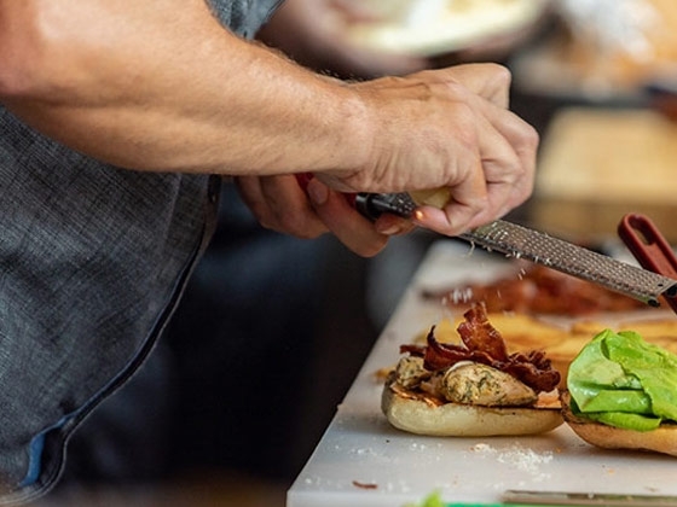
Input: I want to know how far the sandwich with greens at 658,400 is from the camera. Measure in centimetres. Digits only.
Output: 139.9
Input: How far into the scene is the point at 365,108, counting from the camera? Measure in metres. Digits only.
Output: 1.403
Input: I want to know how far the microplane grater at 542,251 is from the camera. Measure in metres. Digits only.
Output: 1.504
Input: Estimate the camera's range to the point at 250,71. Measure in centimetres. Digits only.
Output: 132.9
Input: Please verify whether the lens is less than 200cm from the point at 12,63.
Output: Yes.
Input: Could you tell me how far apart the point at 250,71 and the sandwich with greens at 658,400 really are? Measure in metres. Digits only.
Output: 0.314
